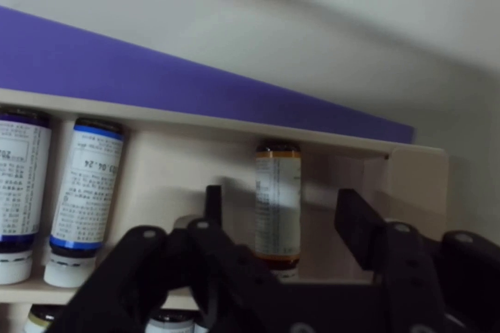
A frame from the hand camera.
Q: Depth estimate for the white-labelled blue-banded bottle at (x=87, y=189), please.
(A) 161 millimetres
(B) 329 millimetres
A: (A)
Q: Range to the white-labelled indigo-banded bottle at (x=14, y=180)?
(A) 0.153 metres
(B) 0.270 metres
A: (A)
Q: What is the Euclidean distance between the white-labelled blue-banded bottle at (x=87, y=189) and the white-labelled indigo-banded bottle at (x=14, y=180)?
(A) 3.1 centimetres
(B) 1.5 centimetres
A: (A)
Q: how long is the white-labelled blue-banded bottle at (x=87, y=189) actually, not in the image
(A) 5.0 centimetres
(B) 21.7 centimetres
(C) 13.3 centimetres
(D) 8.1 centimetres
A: (D)
